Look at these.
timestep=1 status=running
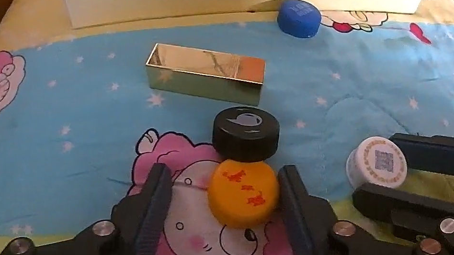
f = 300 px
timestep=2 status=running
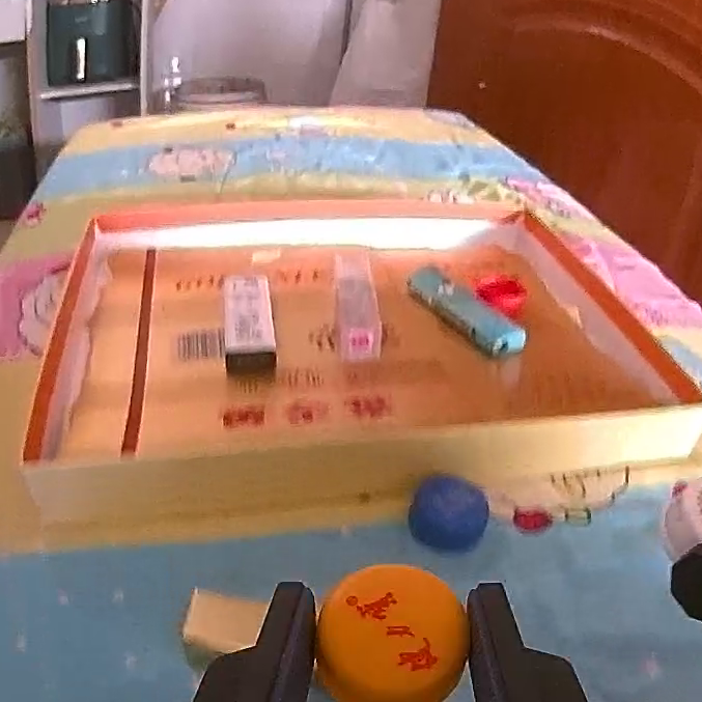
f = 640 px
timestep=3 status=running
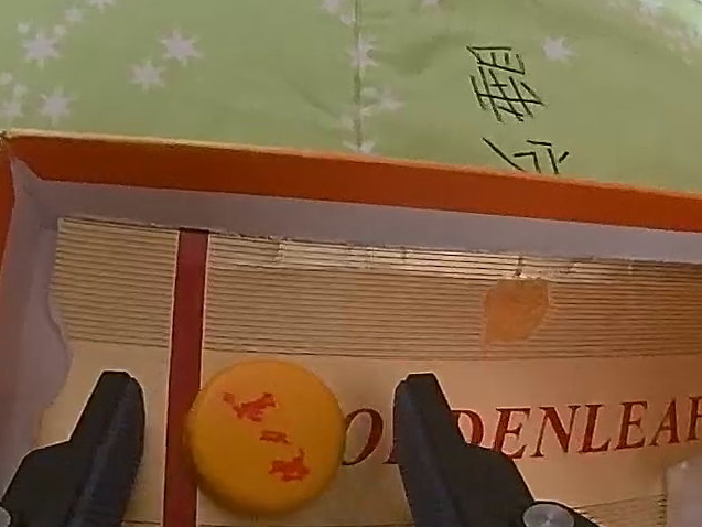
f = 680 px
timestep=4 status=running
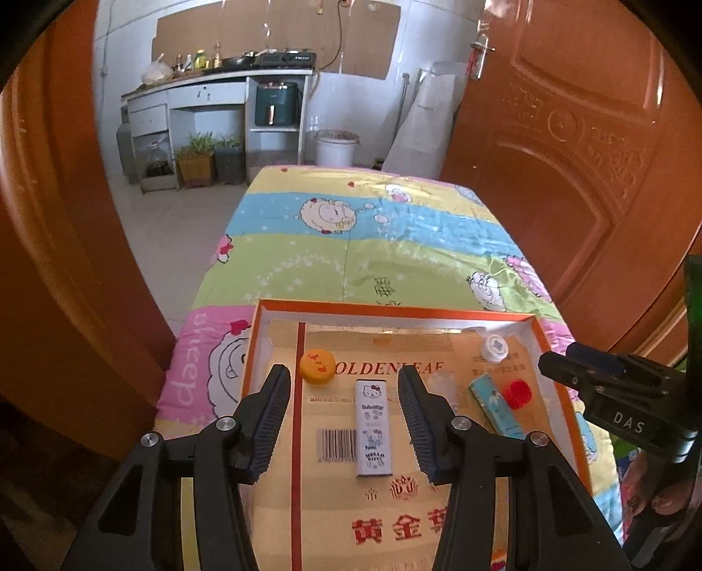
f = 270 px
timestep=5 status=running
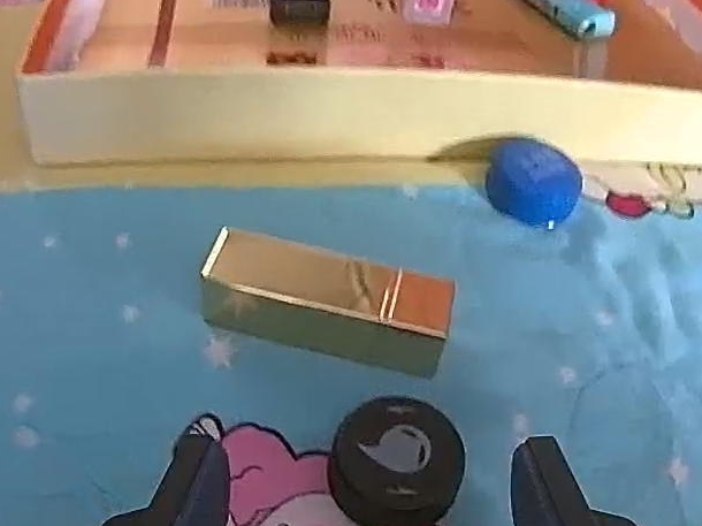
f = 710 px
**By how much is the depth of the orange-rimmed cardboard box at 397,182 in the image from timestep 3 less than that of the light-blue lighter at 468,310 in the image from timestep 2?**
21.8 cm

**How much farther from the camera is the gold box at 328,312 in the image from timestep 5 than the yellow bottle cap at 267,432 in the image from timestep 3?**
4.8 cm

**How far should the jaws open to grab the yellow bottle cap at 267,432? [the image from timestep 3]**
3.0 cm

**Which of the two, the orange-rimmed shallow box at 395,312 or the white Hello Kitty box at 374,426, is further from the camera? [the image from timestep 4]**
the orange-rimmed shallow box

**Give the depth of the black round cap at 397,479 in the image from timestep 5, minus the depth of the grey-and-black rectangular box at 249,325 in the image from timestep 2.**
-16.8 cm

